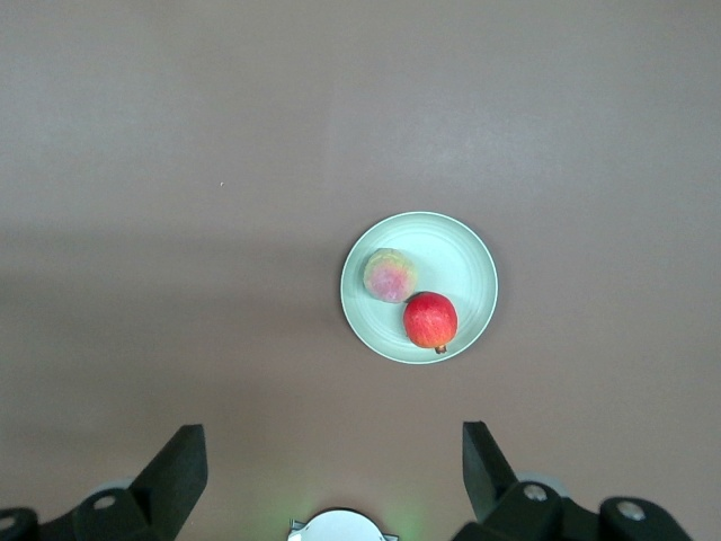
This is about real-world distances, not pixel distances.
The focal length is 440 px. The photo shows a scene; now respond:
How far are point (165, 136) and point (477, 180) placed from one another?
45.8 cm

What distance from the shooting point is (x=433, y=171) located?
62.0 centimetres

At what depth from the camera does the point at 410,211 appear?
2.081 ft

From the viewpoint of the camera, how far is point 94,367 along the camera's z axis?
2.347 feet

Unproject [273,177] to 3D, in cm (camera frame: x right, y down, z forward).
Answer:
(-13.2, -13.9, 63.7)

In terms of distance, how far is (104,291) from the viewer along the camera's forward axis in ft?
2.261

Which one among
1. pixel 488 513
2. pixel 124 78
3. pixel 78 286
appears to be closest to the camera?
pixel 488 513

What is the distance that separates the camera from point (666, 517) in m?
0.094

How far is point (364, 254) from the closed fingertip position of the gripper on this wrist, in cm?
48.3

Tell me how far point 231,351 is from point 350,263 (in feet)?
0.797

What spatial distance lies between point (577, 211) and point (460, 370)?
289 mm

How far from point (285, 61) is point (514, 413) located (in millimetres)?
624

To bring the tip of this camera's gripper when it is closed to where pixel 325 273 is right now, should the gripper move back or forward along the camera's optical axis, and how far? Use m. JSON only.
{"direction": "forward", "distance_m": 0.495}

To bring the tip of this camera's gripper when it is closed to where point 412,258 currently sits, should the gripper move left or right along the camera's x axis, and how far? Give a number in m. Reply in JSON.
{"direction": "right", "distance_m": 0.084}

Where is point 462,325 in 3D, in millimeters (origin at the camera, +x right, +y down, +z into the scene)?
(147, 78, 647)

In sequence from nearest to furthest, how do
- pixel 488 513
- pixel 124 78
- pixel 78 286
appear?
pixel 488 513 < pixel 124 78 < pixel 78 286

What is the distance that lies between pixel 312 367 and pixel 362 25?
50.4 cm

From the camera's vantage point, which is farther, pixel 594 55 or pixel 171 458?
pixel 594 55

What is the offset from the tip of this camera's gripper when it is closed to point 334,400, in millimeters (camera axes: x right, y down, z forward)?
(-36, 146, 534)

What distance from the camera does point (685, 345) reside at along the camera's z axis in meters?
0.641

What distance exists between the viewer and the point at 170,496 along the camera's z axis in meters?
0.121

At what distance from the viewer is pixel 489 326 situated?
0.657 m

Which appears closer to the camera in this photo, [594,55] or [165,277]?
[594,55]

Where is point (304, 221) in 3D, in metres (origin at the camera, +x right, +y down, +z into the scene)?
(-0.087, -0.075, 0.647)

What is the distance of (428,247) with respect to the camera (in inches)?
25.13

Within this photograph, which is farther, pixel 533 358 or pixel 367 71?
pixel 533 358

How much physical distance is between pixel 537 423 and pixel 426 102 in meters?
0.515
